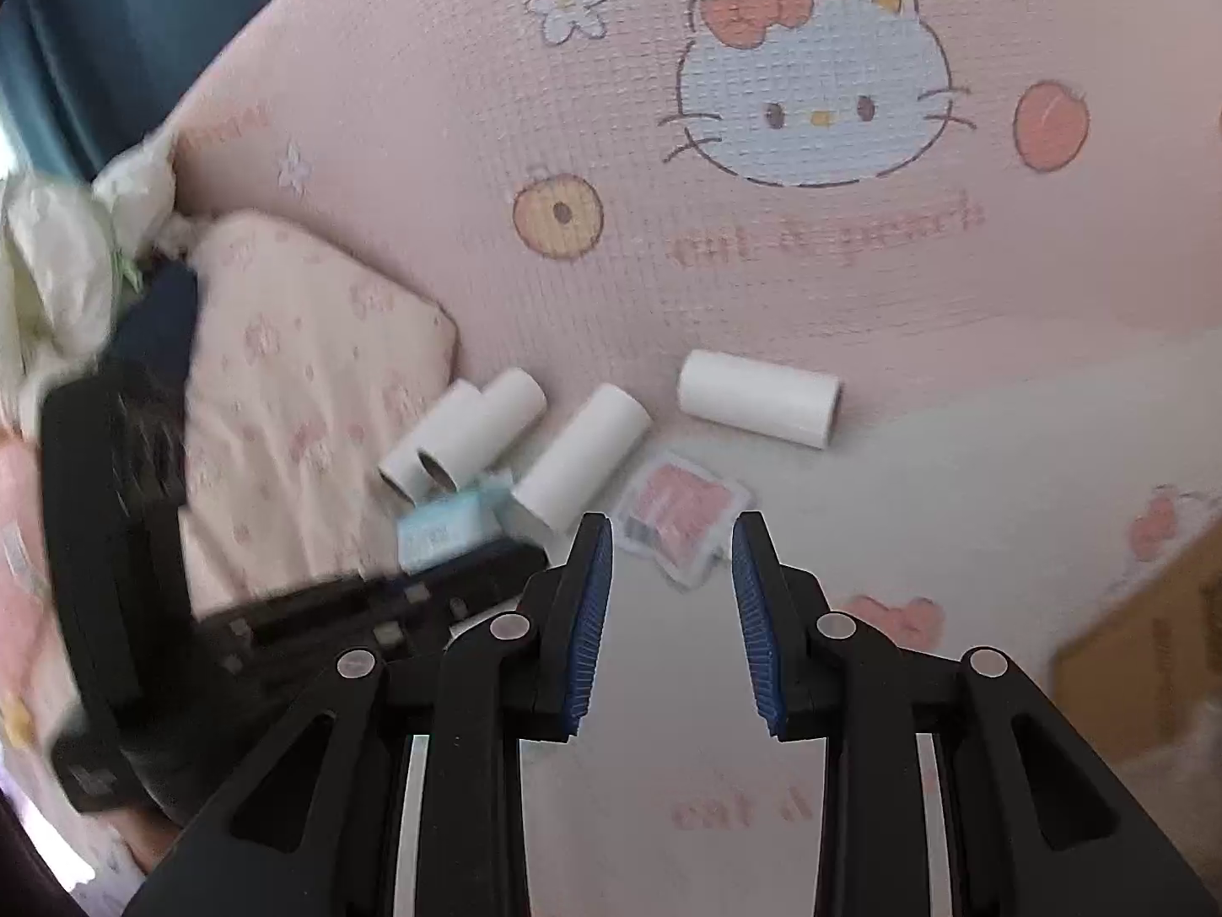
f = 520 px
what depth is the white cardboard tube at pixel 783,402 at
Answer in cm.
It's 28.5 centimeters away.
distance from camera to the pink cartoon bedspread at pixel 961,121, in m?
The camera is 0.265 meters from the pink cartoon bedspread at pixel 961,121.
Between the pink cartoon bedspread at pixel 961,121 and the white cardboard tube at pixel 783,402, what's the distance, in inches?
Approximately 8.8 inches.
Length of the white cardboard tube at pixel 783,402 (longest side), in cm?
9.6 centimeters.
